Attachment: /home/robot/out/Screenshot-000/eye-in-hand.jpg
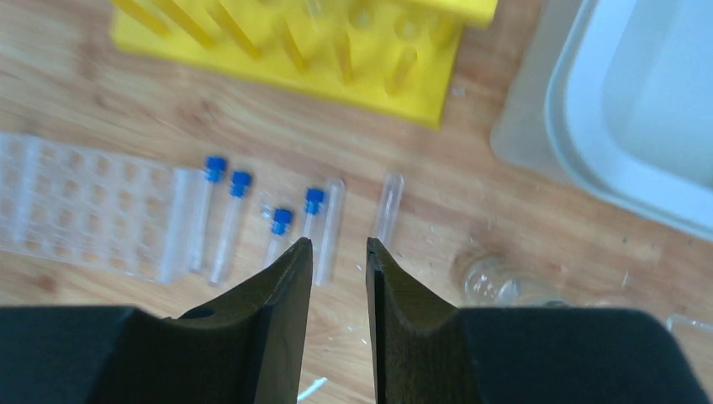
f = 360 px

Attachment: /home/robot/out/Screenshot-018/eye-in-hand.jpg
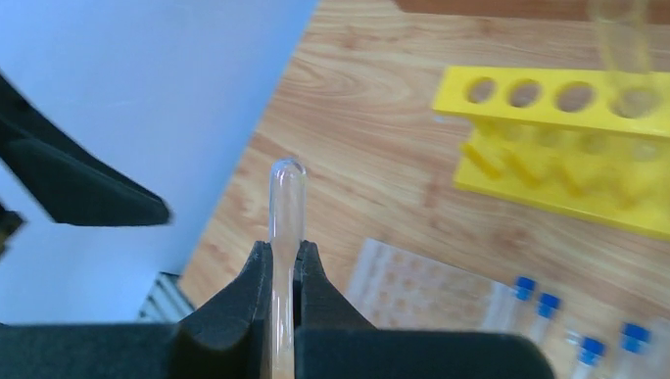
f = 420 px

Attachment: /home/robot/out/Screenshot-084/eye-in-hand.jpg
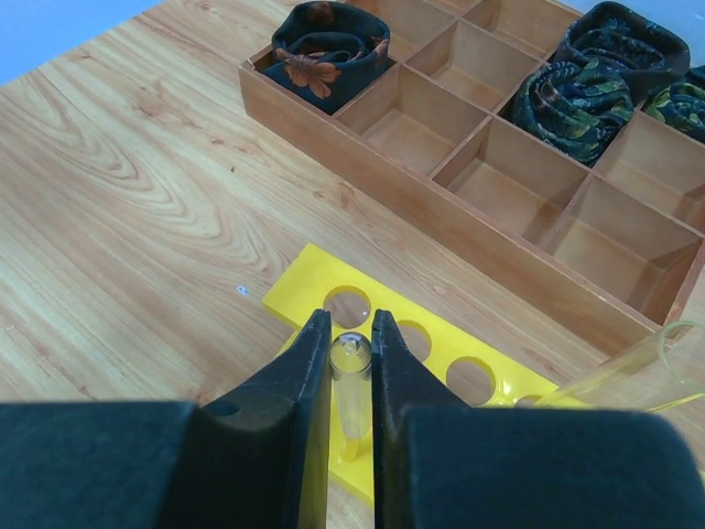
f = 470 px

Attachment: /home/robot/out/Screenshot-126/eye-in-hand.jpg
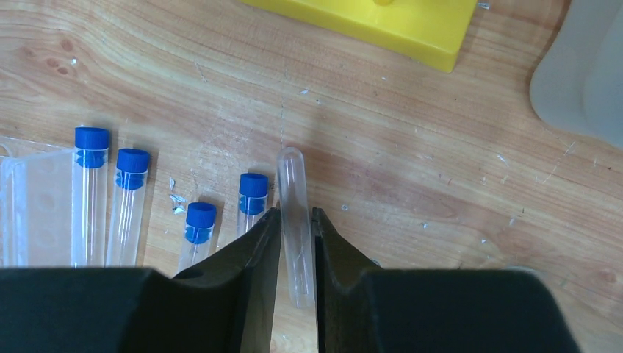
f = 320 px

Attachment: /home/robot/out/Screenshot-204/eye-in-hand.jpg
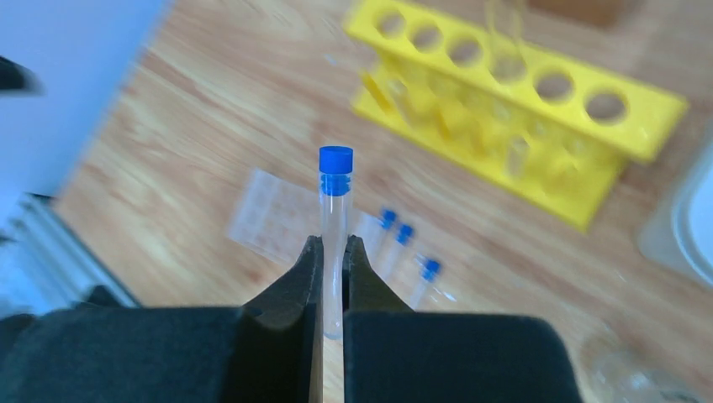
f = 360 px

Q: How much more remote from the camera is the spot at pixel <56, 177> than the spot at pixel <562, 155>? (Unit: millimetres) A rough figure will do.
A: 262
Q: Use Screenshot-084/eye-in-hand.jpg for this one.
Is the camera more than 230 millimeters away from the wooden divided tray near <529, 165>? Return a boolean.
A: True
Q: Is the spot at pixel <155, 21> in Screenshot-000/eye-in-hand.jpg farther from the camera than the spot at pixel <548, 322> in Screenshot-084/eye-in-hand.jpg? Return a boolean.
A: False
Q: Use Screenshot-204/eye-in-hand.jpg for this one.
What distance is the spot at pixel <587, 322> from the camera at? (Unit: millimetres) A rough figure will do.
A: 274
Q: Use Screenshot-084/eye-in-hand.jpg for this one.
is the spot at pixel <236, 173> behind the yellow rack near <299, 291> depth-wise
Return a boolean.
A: True
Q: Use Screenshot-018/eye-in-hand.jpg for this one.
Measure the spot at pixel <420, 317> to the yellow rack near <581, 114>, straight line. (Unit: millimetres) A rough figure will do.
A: 210
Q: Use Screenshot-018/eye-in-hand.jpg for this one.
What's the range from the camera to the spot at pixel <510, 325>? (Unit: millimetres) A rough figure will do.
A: 336
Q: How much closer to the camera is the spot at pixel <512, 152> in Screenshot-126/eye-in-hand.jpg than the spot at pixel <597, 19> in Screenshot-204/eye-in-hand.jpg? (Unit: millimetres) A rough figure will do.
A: 155
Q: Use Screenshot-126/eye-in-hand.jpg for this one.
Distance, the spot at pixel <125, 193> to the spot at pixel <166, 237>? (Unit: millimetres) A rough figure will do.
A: 29
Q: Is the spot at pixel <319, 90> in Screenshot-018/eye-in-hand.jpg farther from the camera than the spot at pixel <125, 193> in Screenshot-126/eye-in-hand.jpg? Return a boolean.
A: True
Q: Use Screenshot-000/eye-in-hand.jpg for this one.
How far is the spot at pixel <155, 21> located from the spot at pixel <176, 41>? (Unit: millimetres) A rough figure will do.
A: 16
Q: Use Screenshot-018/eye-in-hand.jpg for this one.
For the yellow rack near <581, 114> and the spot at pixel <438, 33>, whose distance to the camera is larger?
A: spot at pixel <438, 33>
